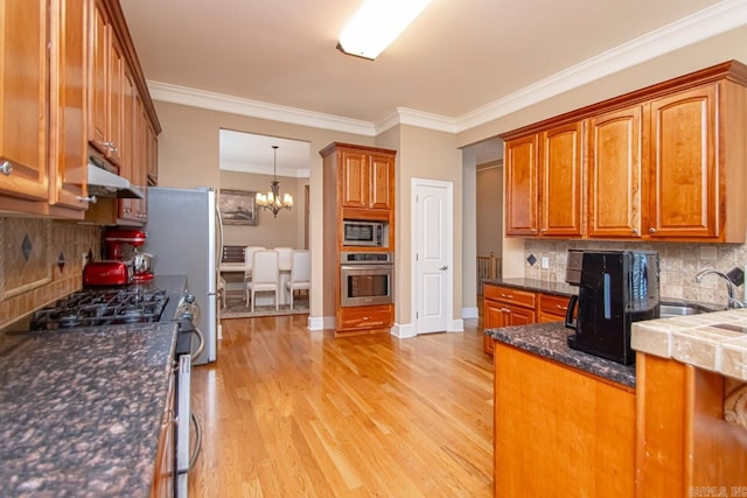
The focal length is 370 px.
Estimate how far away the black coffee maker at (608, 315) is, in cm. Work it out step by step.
Endpoints: (622, 250), (623, 364)
True size ~ 34.8 cm
Size in pixels = sqrt((623 - 622)**2 + (364 - 250)**2) = 114 px
Distance from the camera = focal length * true size / size in pixels = 370 * 34.8 / 114 = 112.9 cm
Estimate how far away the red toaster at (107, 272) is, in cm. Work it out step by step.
Endpoints: (82, 274), (132, 272)
True size ~ 33.7 cm
Size in pixels = sqrt((132 - 82)**2 + (274 - 272)**2) = 50 px
Distance from the camera = focal length * true size / size in pixels = 370 * 33.7 / 50 = 249.4 cm
